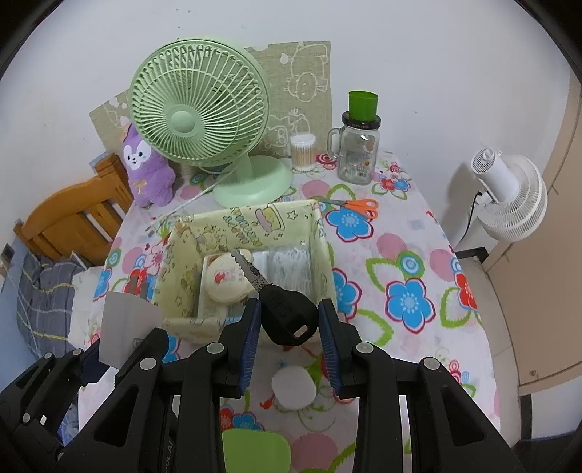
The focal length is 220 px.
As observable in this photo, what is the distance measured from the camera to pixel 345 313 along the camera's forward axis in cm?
28.4

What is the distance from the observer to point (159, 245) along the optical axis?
0.392 m

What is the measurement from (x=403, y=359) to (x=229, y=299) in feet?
0.776

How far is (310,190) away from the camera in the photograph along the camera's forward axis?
434 mm

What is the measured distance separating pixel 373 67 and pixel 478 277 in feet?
4.237

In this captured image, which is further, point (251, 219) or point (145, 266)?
point (145, 266)

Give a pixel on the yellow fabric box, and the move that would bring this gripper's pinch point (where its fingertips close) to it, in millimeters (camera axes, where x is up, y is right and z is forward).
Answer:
(189, 320), offset (-33, -98, 65)

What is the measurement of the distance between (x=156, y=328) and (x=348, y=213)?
0.349 metres

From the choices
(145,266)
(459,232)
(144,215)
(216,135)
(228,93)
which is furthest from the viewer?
(459,232)

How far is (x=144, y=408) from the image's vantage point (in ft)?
0.141

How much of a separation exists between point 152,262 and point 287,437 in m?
0.369

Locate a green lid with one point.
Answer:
(255, 451)

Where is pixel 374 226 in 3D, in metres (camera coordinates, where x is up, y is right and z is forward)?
(0.038, 0.145, 0.364)

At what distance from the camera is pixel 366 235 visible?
35.6 cm

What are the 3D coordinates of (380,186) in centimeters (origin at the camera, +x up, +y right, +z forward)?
(13.0, 18.9, 42.6)

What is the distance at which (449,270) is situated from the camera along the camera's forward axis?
298 millimetres

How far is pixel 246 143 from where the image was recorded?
29.6 cm

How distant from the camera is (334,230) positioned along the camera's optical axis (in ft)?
1.205

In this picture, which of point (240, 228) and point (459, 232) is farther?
point (459, 232)

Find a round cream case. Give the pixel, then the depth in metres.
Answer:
(229, 280), 0.282 metres
